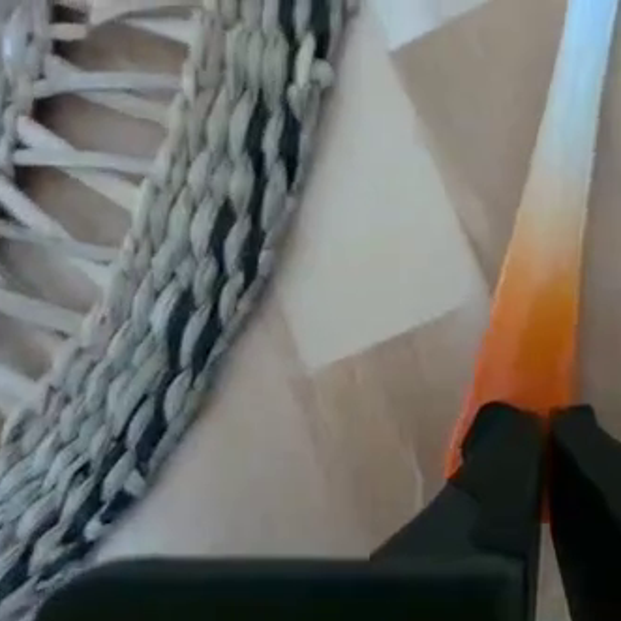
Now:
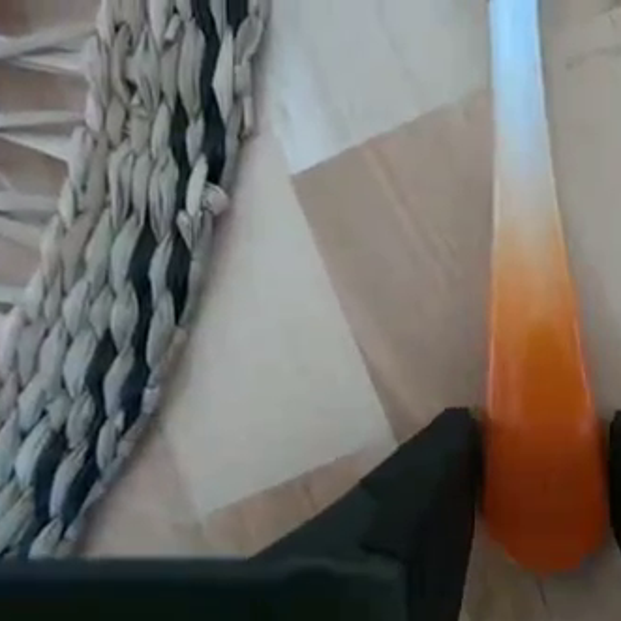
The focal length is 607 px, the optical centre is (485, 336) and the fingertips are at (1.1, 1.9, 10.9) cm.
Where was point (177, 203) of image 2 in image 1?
[287, 78]
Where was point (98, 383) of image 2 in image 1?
[220, 246]
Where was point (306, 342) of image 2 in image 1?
[406, 207]
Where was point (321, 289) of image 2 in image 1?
[419, 157]
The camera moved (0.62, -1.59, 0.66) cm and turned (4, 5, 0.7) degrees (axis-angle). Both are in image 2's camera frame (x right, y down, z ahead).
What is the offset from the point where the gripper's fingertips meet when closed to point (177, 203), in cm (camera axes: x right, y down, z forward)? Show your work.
Same point in image 1: (287, 78)
Lens distortion: small
Without the rotation = (287, 78) rotated by (-4, -5, -0.7) degrees = (230, 122)
Disparity in y = 122 - 203 = -81 px
Pixels from centre = 122 - 336 = -214 px
Depth = (focal length · move down - pixels from centre · move ahead) / disparity = (607 · (-1.59) - (-214) · 0.66) / (-81) = (-965.13 - (-141.24)) / (-81) = -823.89 / (-81) = 10.2 cm
Right of the camera = (x - centre x) · depth / focal length = (177 - 485) · 10.2 / 607 = -5.2 cm
Down from the camera = (y - centre y) · depth / focal length = (203 - 336) · 10.2 / 607 = -2.2 cm
Offset = (right, down, depth) - fingertips = (-5.2, -2.2, 10.2) - (1.1, 1.9, 10.9) = (-6.3, -4.1, -0.7) cm
Between the fingers? no
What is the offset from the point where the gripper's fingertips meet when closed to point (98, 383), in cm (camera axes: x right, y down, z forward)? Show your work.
Same point in image 1: (220, 246)
Lens distortion: small
Without the rotation = (220, 246) rotated by (-4, -5, -0.7) degrees = (156, 290)
Disparity in y = 290 - 383 = -93 px
Pixels from centre = 290 - 336 = -46 px
Depth = (focal length · move down - pixels from centre · move ahead) / disparity = (607 · (-1.59) - (-46) · 0.66) / (-93) = (-965.13 - (-30.36)) / (-93) = -934.77 / (-93) = 10.1 cm
Right of the camera = (x - centre x) · depth / focal length = (98 - 485) · 10.1 / 607 = -6.4 cm
Down from the camera = (y - centre y) · depth / focal length = (383 - 336) · 10.1 / 607 = 0.8 cm
Offset = (right, down, depth) - fingertips = (-6.4, 0.8, 10.1) - (1.1, 1.9, 10.9) = (-7.5, -1.1, -0.8) cm
Between the fingers? no
